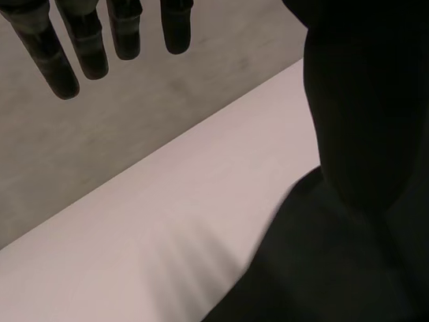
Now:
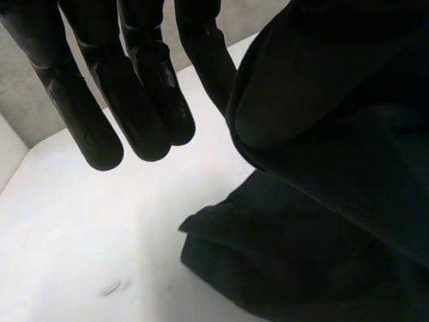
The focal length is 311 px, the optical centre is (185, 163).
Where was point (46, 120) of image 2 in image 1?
[3, 228]
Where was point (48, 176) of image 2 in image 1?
[10, 301]
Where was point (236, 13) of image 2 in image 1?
[184, 103]
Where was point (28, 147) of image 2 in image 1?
out of view
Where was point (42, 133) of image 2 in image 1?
out of view
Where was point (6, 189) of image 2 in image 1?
out of view
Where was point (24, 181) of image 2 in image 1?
out of view
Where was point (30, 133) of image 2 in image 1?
out of view
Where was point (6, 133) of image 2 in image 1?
out of view
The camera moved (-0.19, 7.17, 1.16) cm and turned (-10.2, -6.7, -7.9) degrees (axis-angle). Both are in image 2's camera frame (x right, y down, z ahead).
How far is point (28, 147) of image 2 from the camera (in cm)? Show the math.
Match in image 1: out of view, so can't triangulate
Estimated depth ≈ 76.1 cm
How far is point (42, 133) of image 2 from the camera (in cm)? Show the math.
Match in image 1: out of view, so can't triangulate
Estimated depth ≈ 75.8 cm
